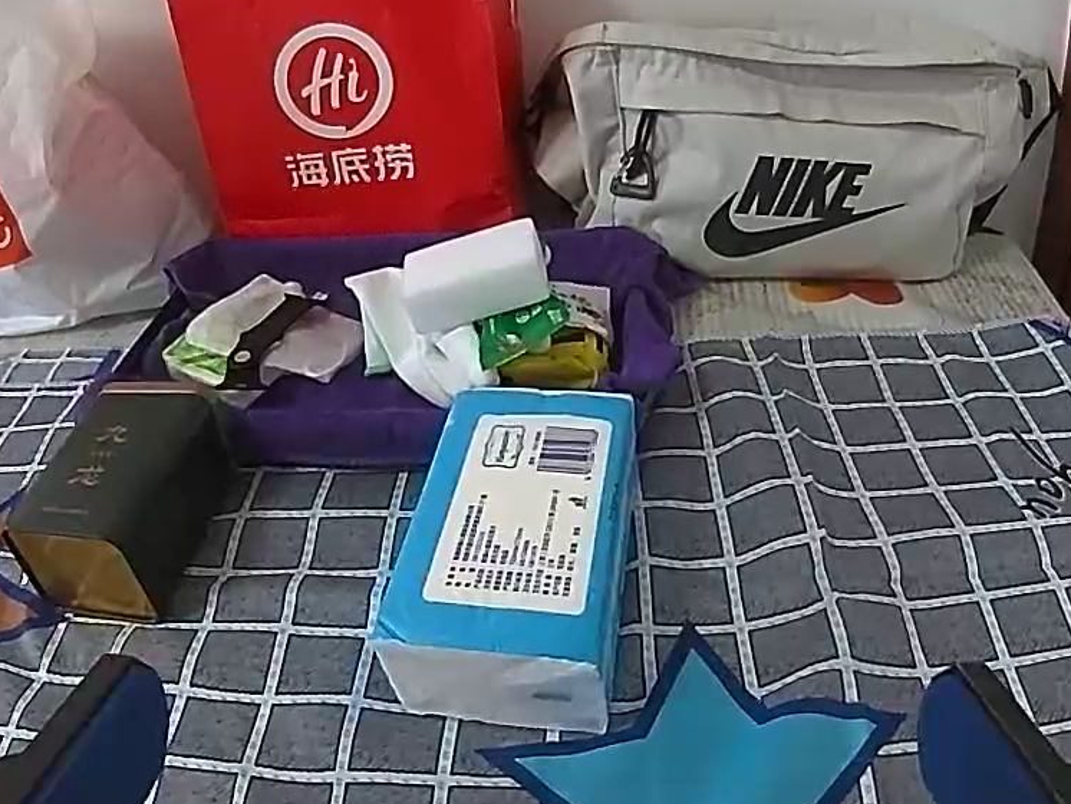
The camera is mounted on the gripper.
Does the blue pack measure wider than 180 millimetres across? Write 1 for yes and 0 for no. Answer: 0
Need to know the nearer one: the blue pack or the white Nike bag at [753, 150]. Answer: the blue pack
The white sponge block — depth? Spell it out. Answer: four hundred ninety-three millimetres
